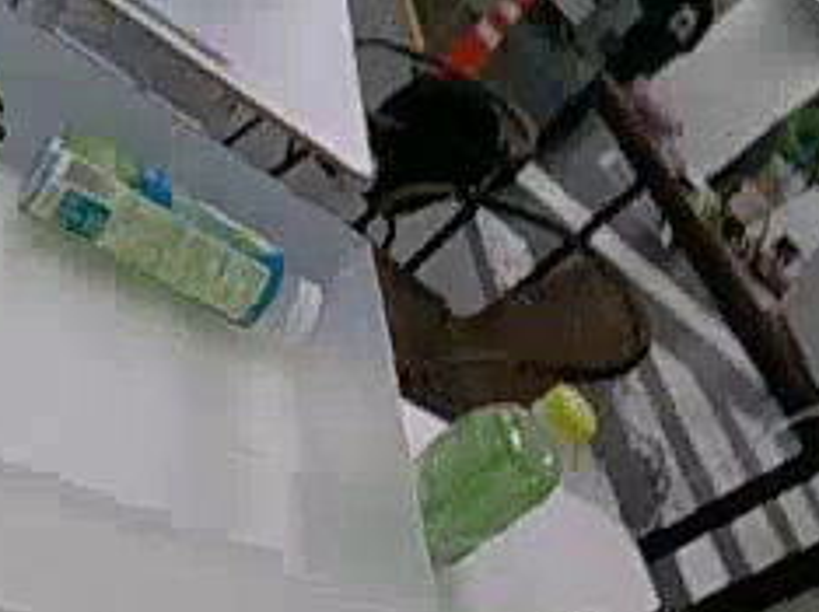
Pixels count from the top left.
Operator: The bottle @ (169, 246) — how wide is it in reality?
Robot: approx. 52 mm
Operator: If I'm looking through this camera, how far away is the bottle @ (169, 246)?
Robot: approx. 419 mm
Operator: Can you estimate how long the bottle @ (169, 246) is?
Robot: approx. 150 mm
